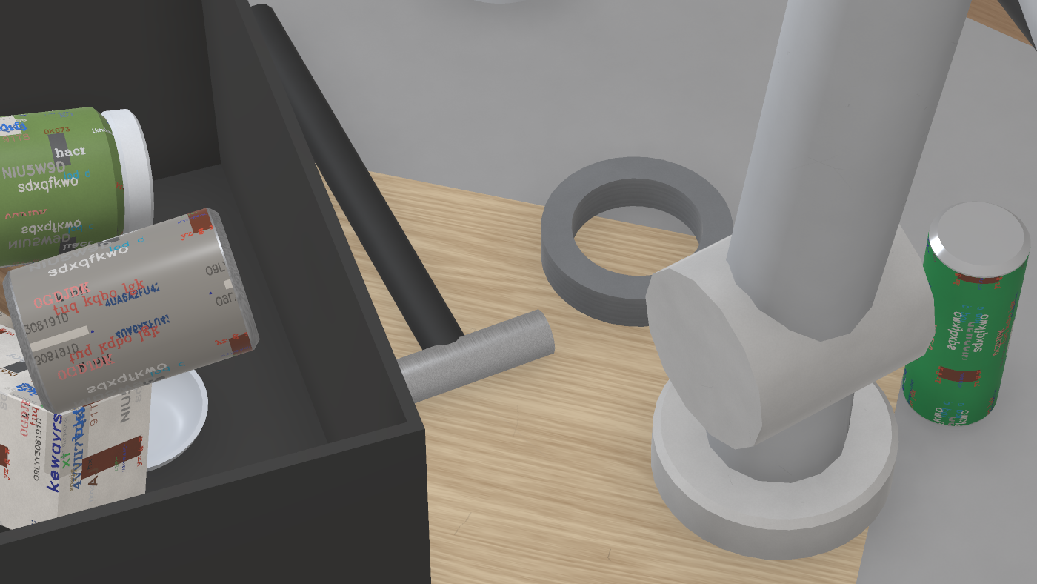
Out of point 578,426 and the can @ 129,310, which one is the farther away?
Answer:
Point 578,426.
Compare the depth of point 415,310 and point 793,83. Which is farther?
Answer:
Point 415,310.
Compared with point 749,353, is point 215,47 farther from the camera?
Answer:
Yep.
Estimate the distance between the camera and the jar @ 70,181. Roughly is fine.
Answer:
4 ft.
